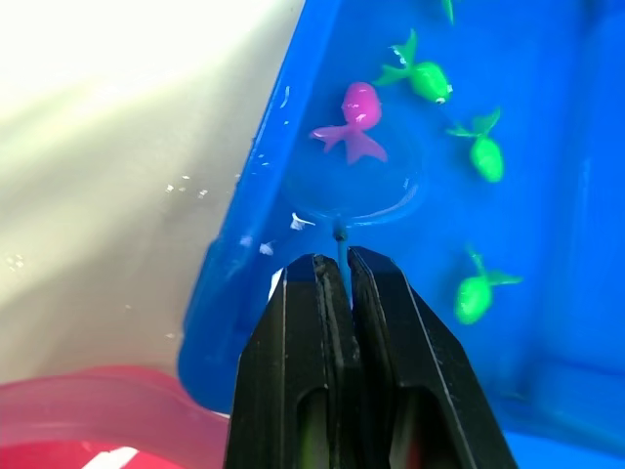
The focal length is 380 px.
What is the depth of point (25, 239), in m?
0.15
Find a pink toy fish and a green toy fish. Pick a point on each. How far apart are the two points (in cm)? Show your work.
Pink toy fish: pixel (361, 106), depth: about 15.6 cm
Green toy fish: pixel (474, 298), depth: about 14.8 cm
Offset across the image: about 8.8 cm
Depth offset = 15.6 - 14.8 = 0.8 cm
Straight-line distance = sqrt(offset across the image^2 + depth offset^2) = sqrt(8.8^2 + 0.8^2) = 8.8 cm
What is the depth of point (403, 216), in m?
0.15
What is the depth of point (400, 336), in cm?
6.2
